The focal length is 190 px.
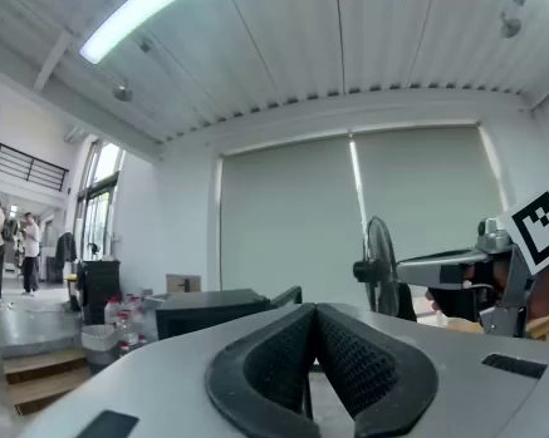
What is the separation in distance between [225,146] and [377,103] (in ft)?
6.243

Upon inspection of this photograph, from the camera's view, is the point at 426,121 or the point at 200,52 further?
the point at 426,121

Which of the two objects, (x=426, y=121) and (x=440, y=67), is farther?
(x=426, y=121)

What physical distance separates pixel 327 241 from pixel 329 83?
1.686 m

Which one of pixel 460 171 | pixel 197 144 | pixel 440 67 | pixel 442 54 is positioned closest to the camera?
pixel 442 54

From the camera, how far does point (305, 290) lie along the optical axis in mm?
1942

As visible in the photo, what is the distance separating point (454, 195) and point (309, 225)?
166.8 cm

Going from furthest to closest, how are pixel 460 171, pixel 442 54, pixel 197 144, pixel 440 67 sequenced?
pixel 197 144 → pixel 460 171 → pixel 440 67 → pixel 442 54

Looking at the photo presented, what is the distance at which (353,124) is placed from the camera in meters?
1.825

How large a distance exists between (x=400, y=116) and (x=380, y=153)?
502mm

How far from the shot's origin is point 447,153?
1.545 metres

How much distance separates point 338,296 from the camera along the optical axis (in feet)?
5.951

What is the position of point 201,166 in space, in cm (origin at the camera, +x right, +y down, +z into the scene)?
(-96.8, -68.0, 241.8)

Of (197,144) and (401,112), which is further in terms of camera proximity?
(197,144)

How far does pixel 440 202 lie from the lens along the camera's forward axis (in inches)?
60.65

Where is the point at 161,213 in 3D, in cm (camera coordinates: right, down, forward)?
(-159.5, -5.9, 255.1)

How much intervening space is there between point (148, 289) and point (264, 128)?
104.58 inches

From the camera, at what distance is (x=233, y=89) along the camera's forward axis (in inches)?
69.53

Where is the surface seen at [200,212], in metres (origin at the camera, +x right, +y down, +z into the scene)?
(-0.908, -0.072, 2.301)

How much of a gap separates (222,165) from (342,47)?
197.9cm

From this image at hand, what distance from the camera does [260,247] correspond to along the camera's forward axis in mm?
2185

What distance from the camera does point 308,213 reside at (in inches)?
80.28

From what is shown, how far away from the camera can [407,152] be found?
172.4 centimetres
